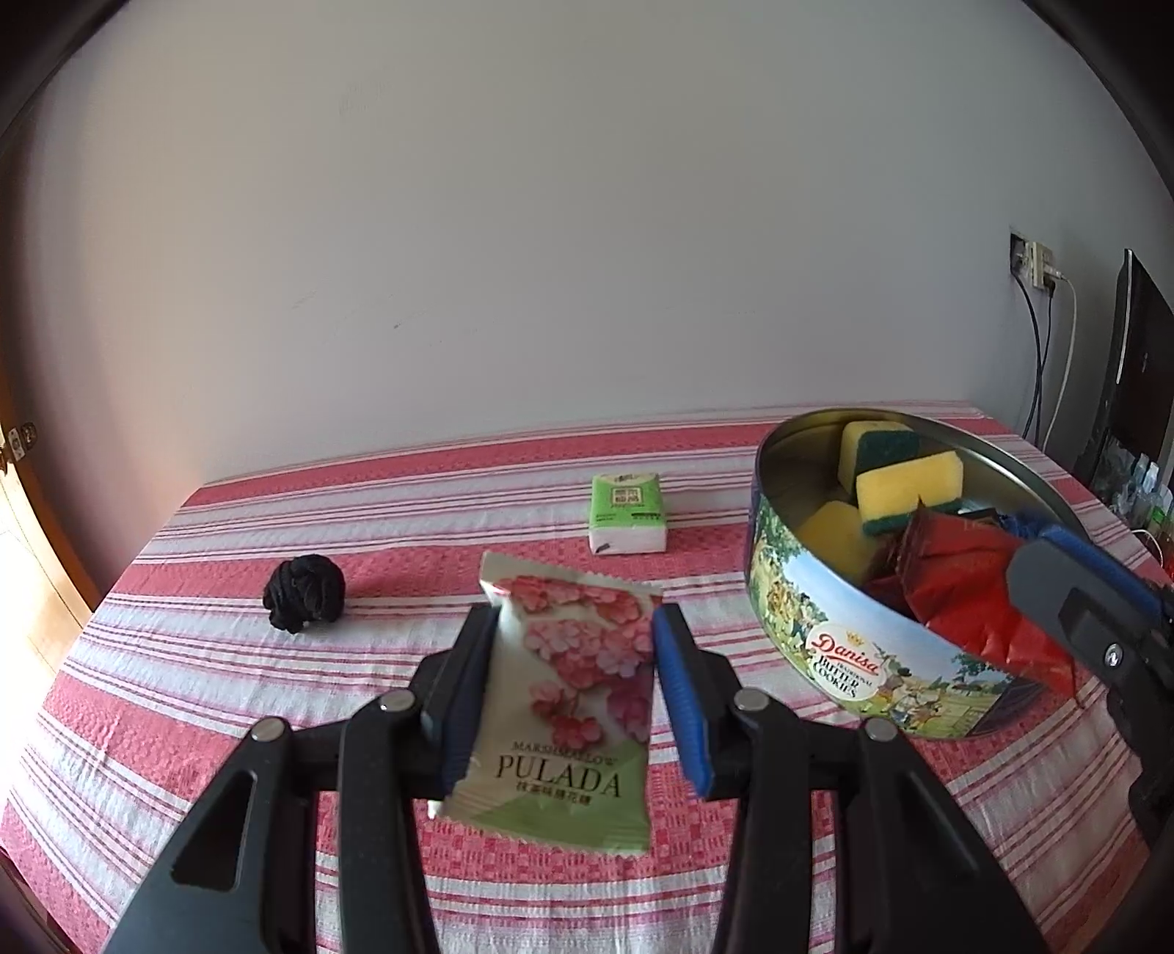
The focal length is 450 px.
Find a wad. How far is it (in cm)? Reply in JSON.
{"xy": [305, 591], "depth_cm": 23.2}
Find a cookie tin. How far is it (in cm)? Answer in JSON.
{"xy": [844, 646], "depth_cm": 16.7}
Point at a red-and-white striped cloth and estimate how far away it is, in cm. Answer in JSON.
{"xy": [221, 698], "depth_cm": 19.3}
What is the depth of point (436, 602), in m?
0.27
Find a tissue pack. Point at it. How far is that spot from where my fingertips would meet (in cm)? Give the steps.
Where the fingertips would meet: at (578, 619), depth: about 13.1 cm
Tissue pack: at (628, 514), depth: about 28.3 cm
Ahead = object depth - fingertip depth = 28.3 - 13.1 = 15.2 cm
Right of the fingertips: about 3.1 cm
Down from the fingertips: about -2.6 cm
Distance = sqrt(ahead^2 + right^2 + down^2) = sqrt(15.2^2 + 3.1^2 + (-2.6)^2) = 15.7 cm
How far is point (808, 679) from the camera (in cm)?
19.0
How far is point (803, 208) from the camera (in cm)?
36.1
